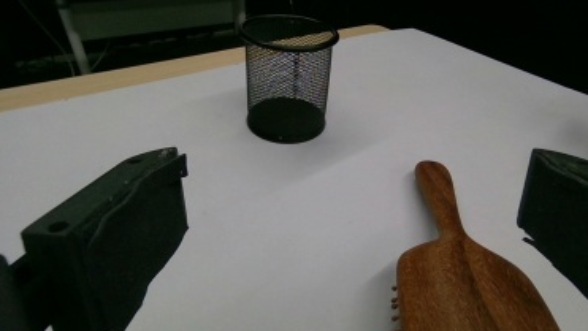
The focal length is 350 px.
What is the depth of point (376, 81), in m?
0.475
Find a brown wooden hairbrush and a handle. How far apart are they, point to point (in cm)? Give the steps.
Brown wooden hairbrush: at (471, 306), depth ≈ 18.0 cm
Handle: at (433, 176), depth ≈ 28.6 cm
Difference in the image plane ≈ 6.4 cm
Depth difference = 28.6 - 18.0 = 10.6 cm
Distance = sqrt(difference in the image plane^2 + depth difference^2) = sqrt(6.4^2 + 10.6^2) = 12.4 cm
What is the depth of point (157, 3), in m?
1.434
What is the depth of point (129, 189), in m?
0.069
